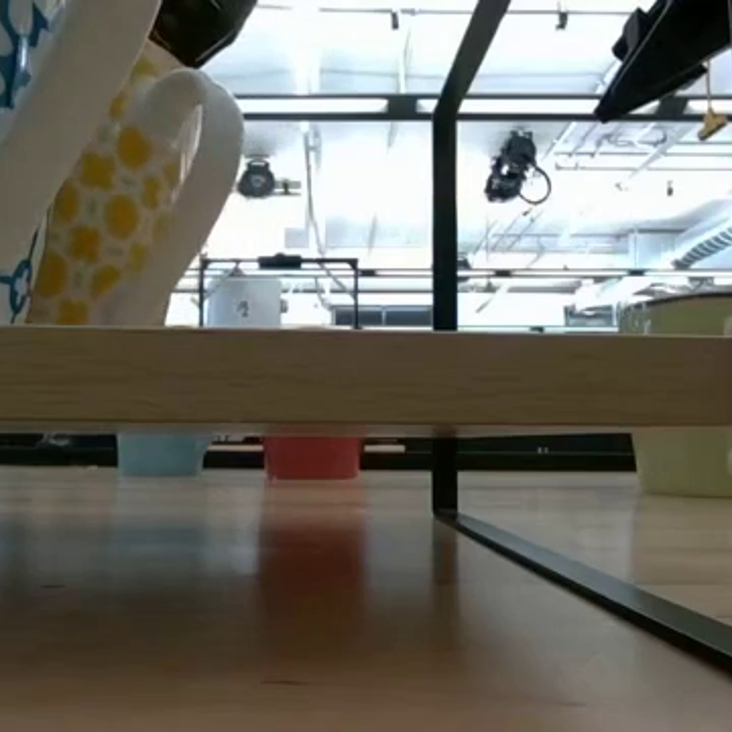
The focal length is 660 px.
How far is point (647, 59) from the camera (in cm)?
36.8
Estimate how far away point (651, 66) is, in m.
0.369
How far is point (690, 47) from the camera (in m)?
0.362
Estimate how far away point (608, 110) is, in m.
0.409
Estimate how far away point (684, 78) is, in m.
0.411
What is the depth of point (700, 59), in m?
0.362
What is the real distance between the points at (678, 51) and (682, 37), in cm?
0.7
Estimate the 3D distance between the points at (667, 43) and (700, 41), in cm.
1.6
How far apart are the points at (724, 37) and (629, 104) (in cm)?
6.1
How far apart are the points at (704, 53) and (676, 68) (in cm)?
1.5
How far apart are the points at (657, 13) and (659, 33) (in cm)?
6.9
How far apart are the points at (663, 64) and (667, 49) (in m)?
0.007
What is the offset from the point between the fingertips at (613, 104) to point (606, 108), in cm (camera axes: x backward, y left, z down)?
-1.5, -0.3, -0.4
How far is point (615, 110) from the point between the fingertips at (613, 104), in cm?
1.7
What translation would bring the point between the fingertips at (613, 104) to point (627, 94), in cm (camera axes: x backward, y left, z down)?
1.9, 0.0, 0.2
